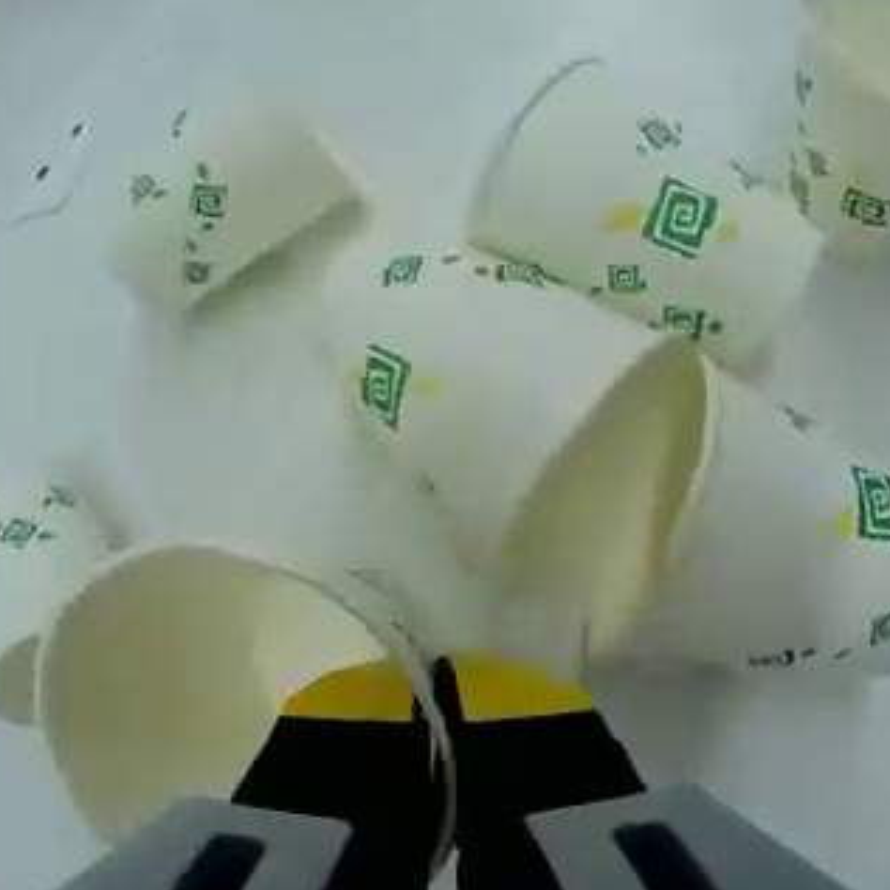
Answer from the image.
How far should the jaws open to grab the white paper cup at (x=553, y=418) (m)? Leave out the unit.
0.055
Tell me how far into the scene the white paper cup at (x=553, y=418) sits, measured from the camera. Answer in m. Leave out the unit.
0.110
